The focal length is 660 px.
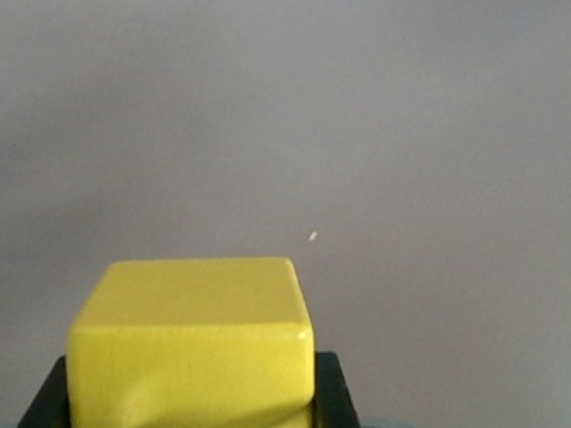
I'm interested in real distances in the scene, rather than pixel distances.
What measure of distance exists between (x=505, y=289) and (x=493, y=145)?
0.356ft

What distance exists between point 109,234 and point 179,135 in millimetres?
79

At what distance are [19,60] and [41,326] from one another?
6.92 inches

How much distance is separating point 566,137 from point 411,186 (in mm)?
112

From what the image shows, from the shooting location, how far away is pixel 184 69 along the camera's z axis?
39.1cm

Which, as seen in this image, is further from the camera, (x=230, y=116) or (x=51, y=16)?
(x=230, y=116)

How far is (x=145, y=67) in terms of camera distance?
0.387m

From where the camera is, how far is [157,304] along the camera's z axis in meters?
0.143

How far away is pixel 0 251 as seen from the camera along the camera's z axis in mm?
411

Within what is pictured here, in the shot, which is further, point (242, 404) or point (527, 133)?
point (527, 133)

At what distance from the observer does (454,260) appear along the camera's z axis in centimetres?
47.3

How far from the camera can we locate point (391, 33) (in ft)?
1.334

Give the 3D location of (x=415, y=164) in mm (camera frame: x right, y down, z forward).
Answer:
(85, -33, 442)

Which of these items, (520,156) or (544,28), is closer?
(544,28)

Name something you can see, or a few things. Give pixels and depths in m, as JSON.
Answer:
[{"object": "yellow block", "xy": [190, 387], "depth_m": 0.132}]

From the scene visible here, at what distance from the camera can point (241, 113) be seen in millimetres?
408

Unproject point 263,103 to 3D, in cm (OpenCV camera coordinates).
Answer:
(-1.4, -6.9, 40.8)

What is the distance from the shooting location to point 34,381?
0.449 m
